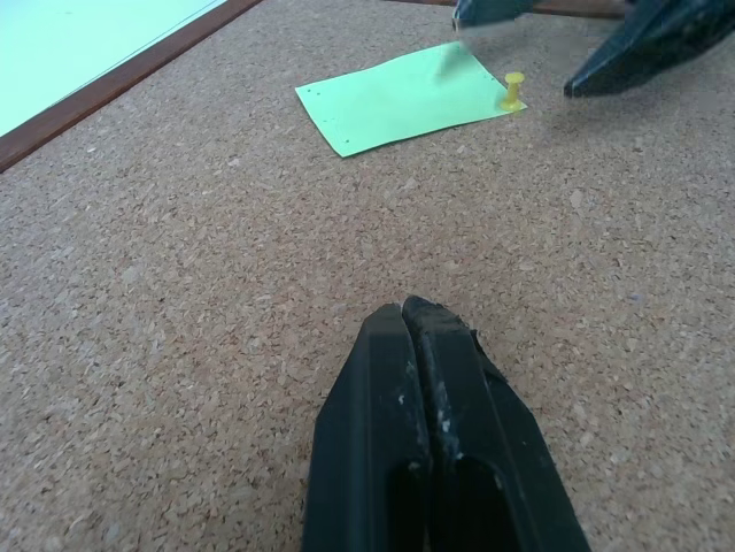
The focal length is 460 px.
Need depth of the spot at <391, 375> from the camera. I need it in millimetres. about 69 millimetres
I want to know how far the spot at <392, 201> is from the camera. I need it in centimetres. about 13.8 centimetres
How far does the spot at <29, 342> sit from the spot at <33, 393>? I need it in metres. about 0.016 metres
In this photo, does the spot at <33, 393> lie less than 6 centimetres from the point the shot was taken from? no
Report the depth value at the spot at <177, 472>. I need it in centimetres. about 8.9 centimetres
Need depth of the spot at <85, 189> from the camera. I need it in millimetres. about 150 millimetres
